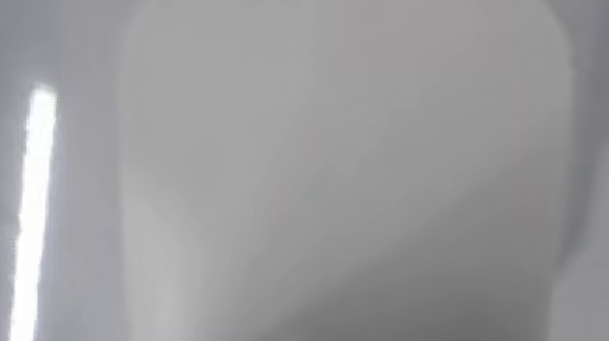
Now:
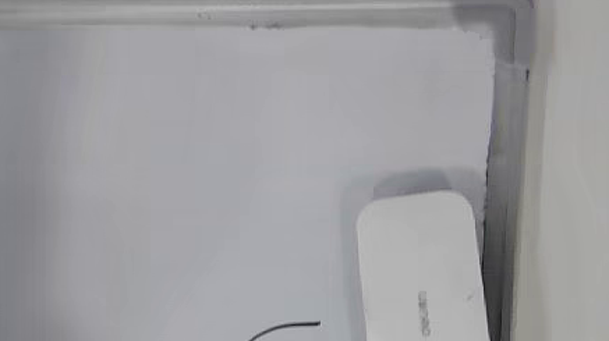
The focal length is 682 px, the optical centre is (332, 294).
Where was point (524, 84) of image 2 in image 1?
out of view
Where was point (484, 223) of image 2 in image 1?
out of view
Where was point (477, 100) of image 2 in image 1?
out of view
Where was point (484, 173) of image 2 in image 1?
out of view
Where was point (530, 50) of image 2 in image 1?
out of view
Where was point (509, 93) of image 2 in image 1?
out of view
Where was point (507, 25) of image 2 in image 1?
out of view
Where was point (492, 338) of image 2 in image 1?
out of view
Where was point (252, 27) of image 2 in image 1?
out of view
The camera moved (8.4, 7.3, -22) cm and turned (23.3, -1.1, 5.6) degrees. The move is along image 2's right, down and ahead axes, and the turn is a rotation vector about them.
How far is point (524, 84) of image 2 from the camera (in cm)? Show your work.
Match in image 1: out of view, so can't triangulate
Depth by eye ≈ 37.8 cm
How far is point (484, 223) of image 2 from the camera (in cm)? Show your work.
Match in image 1: out of view, so can't triangulate
Depth by eye ≈ 37.4 cm
